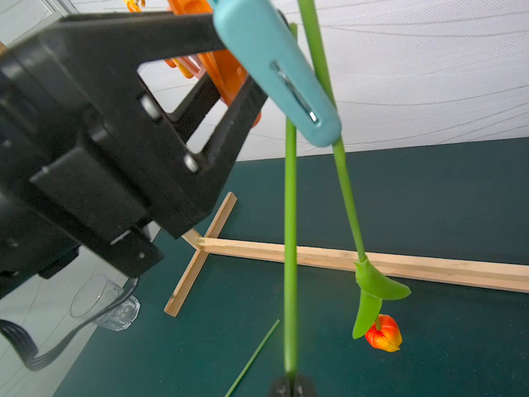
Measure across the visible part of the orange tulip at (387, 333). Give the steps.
Physical size ≈ 3.6 cm
Endpoints: (377, 348), (395, 322)
Size in pixels = √((395 - 377)² + (348 - 322)²) = 32 px
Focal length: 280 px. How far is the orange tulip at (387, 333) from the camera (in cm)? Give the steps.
Distance from the camera = focal length × physical size / size in pixels = 280 × 3.6 / 32 = 31.5 cm
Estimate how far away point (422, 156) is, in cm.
50.7
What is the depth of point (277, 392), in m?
0.086
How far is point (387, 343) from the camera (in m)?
0.327
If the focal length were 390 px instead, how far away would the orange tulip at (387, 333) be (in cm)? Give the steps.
Distance from the camera = focal length × physical size / size in pixels = 390 × 3.6 / 32 = 43.9 cm
